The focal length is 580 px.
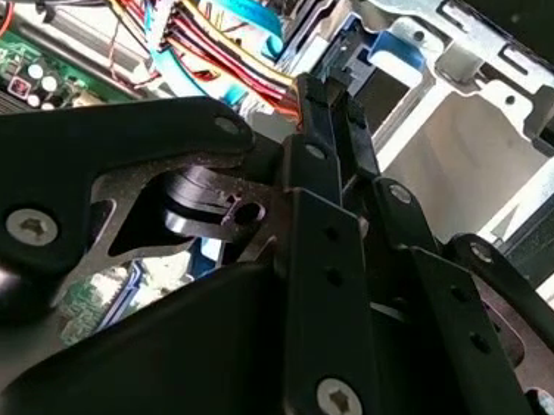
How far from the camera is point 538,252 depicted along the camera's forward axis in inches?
7.36

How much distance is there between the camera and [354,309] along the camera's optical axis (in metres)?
0.081

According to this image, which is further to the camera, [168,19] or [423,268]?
[168,19]

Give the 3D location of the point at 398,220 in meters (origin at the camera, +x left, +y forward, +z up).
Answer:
(-0.025, 0.121, -0.002)

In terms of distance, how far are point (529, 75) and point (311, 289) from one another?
116 millimetres

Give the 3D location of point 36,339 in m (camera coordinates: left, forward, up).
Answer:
(0.029, 0.072, -0.016)

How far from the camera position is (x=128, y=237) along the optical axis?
0.346ft

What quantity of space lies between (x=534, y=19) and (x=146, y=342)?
13.0 cm

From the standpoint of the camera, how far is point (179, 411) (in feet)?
0.216

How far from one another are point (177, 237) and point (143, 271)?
29.8 cm

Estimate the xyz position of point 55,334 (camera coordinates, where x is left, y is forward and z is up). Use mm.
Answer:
(28, 74, -16)

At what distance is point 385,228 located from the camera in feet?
0.382

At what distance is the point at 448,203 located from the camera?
0.862 feet

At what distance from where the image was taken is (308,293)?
0.262 feet

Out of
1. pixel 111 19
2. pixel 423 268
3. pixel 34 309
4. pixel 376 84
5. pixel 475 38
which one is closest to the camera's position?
pixel 34 309

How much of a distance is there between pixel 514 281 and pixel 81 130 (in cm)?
8.9

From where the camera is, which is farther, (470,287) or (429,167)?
(429,167)

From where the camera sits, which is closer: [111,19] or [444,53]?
[444,53]

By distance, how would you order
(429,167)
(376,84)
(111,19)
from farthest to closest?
(111,19), (429,167), (376,84)

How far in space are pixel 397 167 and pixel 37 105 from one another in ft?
0.679

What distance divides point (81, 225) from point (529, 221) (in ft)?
0.497

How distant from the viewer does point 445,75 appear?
17.9 cm

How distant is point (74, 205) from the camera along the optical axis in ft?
0.255
